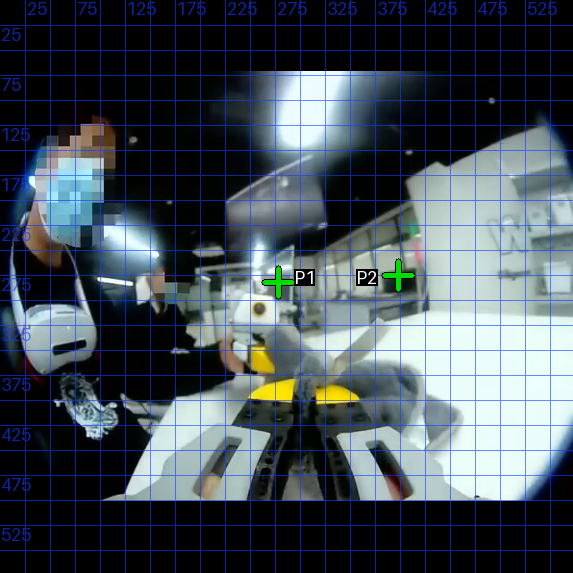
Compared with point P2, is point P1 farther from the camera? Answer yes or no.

no

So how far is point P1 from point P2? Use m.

3.25

